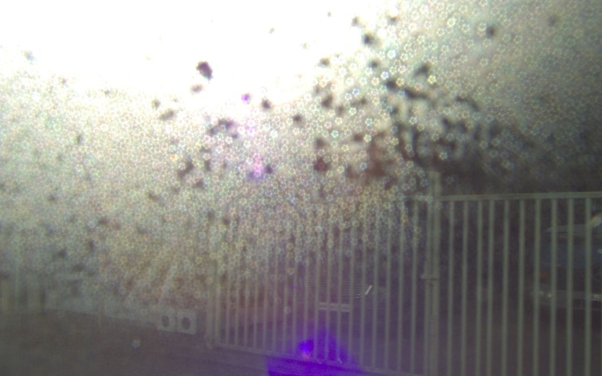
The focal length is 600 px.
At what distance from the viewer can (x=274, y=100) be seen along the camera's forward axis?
15.8 m

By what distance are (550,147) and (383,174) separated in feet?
18.8

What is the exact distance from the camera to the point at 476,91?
1400 centimetres

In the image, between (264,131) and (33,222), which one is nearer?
(33,222)

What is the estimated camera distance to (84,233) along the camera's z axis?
11.6 metres

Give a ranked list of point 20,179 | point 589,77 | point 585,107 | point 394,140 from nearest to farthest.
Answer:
point 20,179 → point 589,77 → point 585,107 → point 394,140

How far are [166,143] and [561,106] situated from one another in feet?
27.5

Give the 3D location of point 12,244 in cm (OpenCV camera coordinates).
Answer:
(-507, 96, 1018)

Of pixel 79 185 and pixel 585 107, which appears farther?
pixel 585 107

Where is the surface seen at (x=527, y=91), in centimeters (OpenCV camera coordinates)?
(502, -206, 1368)

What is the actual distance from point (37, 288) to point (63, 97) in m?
3.51

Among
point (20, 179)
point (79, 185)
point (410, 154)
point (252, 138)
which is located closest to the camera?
point (20, 179)

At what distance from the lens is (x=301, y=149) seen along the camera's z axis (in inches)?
719

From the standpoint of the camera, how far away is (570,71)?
490 inches

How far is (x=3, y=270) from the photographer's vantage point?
1002 cm

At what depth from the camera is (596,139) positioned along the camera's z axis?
1610cm

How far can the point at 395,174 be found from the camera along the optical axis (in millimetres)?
21502

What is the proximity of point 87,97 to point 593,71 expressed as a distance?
399 inches

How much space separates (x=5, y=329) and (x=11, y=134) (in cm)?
345

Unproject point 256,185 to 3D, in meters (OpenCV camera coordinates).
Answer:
(-0.81, -0.05, 10.72)

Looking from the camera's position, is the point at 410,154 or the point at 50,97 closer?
the point at 50,97

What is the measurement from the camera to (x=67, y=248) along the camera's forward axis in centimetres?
1126

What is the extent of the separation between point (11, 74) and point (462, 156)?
14.5m
